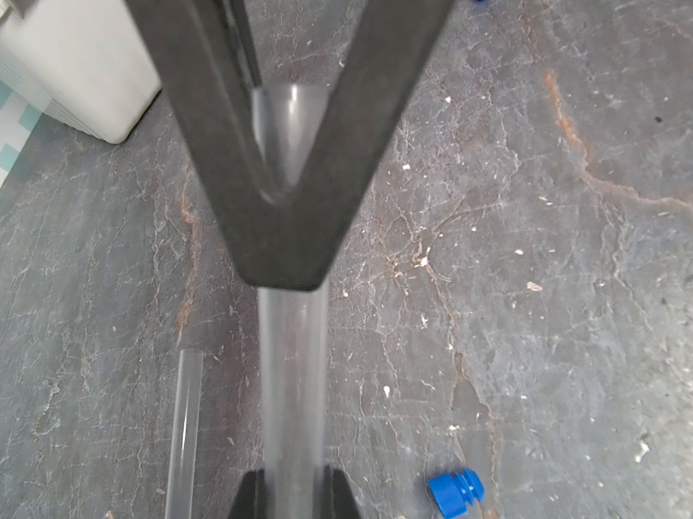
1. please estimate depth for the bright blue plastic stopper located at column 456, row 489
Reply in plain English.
In this image, the depth of the bright blue plastic stopper located at column 456, row 489 is roughly 6 inches.
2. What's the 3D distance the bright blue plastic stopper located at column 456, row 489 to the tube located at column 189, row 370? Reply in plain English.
A straight line from the bright blue plastic stopper located at column 456, row 489 to the tube located at column 189, row 370 would be 7 inches long.
